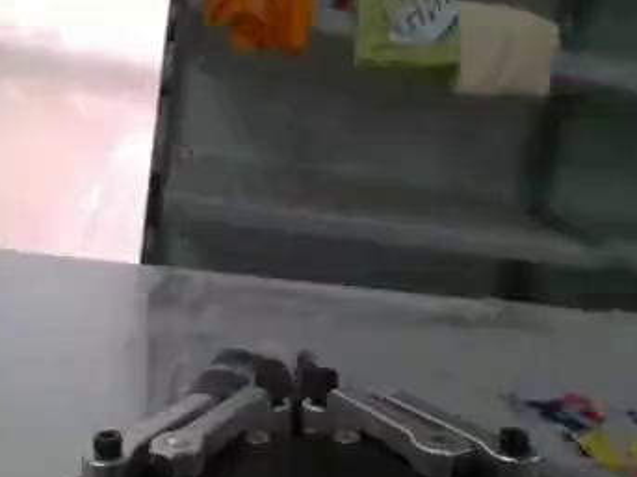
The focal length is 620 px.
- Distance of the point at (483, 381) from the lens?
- approximately 0.48 metres
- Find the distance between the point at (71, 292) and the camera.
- approximately 0.48 metres
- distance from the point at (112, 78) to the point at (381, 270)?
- approximately 0.84 metres
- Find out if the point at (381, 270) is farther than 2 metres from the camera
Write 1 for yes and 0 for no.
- 0
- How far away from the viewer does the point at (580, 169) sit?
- approximately 1.43 metres
